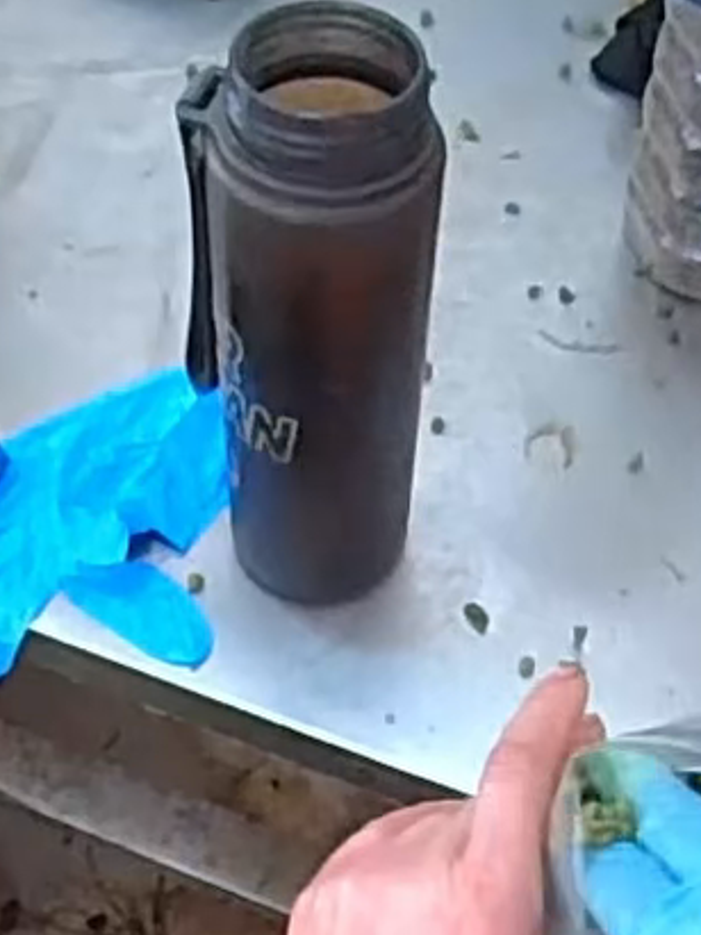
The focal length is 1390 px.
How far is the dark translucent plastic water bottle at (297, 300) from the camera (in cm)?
42.5
